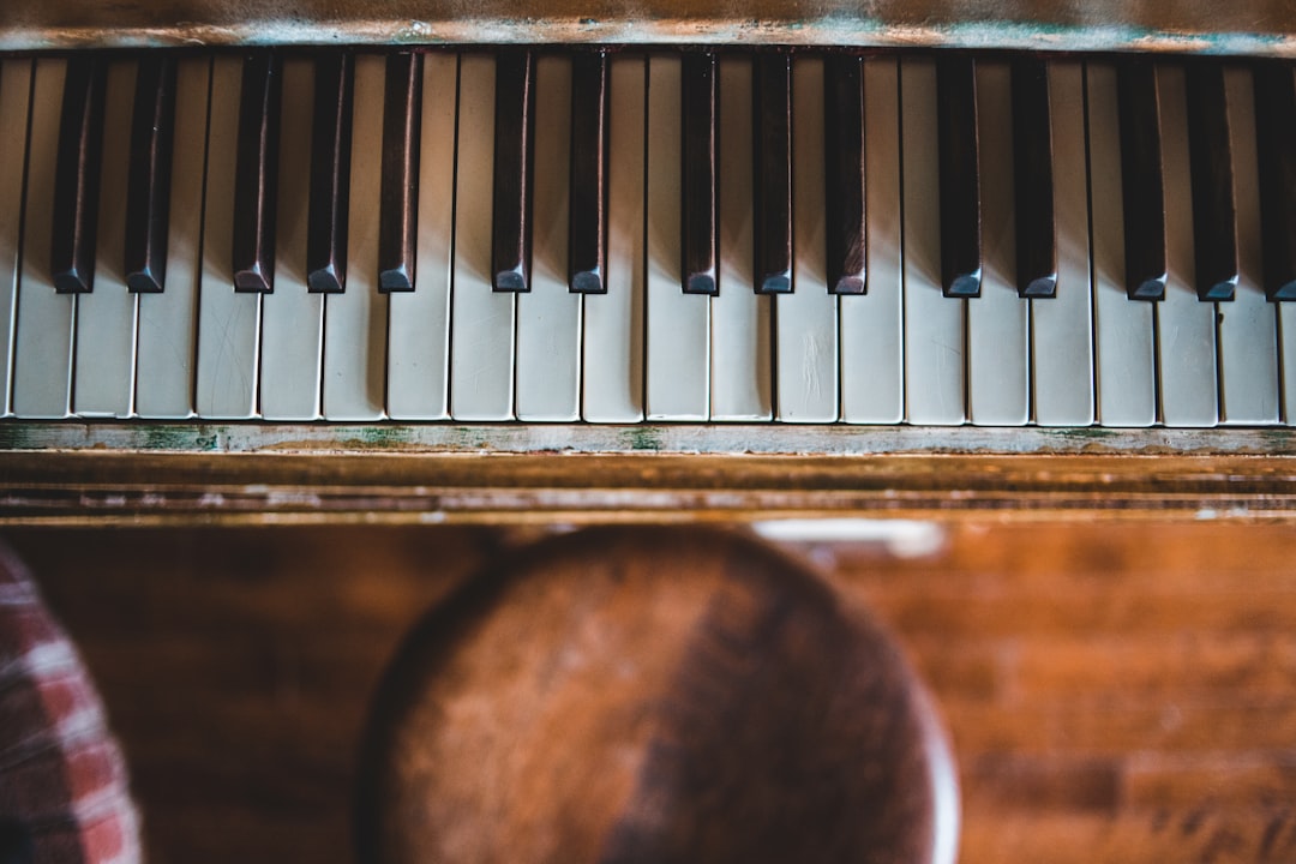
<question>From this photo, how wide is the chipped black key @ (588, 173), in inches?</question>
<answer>0.5 in.</answer>
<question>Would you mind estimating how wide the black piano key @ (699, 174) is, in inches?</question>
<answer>0.5 in.</answer>
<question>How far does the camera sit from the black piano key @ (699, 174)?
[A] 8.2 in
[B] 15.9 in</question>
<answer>[B]</answer>
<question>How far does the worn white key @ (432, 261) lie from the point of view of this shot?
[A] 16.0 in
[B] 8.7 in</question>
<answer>[A]</answer>
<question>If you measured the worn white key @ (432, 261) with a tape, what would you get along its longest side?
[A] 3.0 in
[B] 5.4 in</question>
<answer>[B]</answer>
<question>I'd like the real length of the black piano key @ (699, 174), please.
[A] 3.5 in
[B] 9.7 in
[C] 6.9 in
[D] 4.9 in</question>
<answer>[A]</answer>
